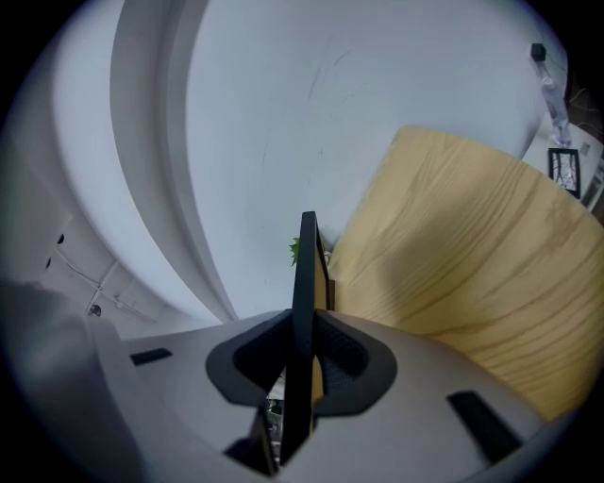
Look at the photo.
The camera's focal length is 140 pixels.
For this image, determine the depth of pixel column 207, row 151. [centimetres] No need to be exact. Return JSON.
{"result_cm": 35}

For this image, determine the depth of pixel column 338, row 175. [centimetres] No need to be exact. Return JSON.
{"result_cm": 37}

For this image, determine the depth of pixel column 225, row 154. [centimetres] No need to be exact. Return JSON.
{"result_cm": 36}

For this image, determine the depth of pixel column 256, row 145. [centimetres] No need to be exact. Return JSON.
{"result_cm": 34}

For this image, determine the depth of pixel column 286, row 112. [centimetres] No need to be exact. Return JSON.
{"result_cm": 27}

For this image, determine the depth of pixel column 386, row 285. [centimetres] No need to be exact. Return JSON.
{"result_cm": 22}

